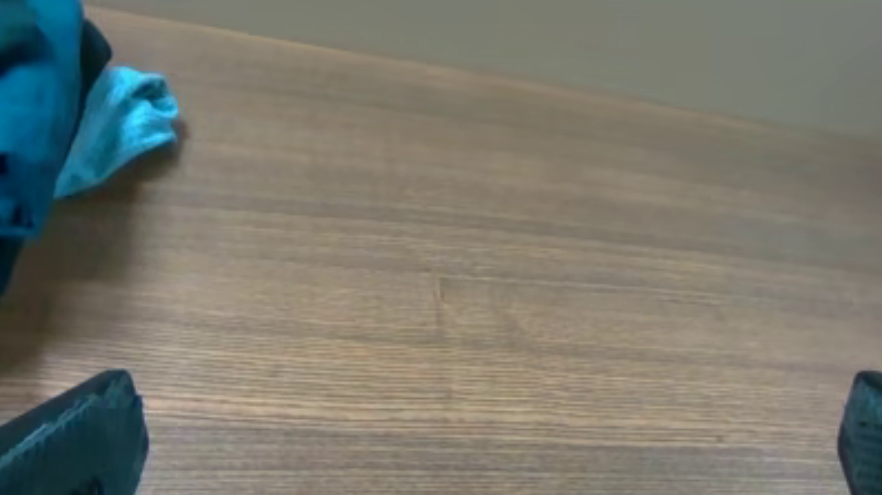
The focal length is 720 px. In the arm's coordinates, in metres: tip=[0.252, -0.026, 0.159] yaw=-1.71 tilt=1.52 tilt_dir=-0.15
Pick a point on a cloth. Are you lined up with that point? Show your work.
Cloth: at (129, 107)
Spot straight below the gripper: below the image
Error right in the image ≈ -0.173 m
Error up in the image ≈ 0.288 m
Image right, in the arm's axes = (cos(yaw), sin(yaw)) = (cos(-1.71), sin(-1.71)) = (-0.139, -0.990)
Image up, in the arm's axes = (-sin(yaw), cos(yaw)) = (0.990, -0.139)
Move = error right * image right + error up * image up = -0.173 * (-0.139, -0.990) + 0.288 * (0.990, -0.139) = (0.309, 0.131) m
Target = tip + move = (0.252, -0.026) + (0.309, 0.131) = (0.561, 0.105) m
Distance to move = sqrt(0.309^2 + 0.131^2) = 0.336 m
Lined up (within 0.02 m)? 0.336 >= 0.02, so no
